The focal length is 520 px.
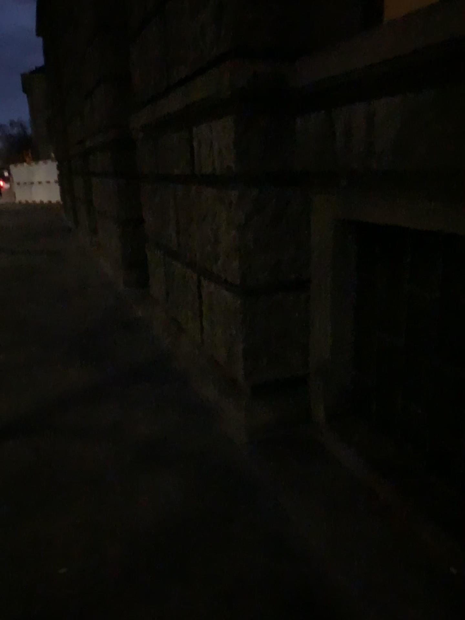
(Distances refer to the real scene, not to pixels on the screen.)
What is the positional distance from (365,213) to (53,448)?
1.89 m

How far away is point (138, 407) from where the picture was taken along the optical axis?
3.03 meters

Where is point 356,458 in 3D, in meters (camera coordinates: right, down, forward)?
(0.55, 0.68, 2.28)

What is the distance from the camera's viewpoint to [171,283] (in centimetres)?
376

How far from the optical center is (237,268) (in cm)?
238

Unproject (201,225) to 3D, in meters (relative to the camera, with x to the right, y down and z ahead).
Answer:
(-0.17, -0.43, 2.86)

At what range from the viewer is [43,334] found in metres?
4.41

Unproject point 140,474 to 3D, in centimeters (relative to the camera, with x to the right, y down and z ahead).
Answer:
(-42, 78, 236)

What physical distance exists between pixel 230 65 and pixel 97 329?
278 centimetres

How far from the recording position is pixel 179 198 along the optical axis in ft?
10.7

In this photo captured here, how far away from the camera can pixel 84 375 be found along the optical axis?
3516mm

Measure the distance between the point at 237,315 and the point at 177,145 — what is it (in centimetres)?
132

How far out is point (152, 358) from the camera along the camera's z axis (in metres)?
3.76

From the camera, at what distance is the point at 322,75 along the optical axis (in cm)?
197

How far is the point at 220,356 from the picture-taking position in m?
2.94
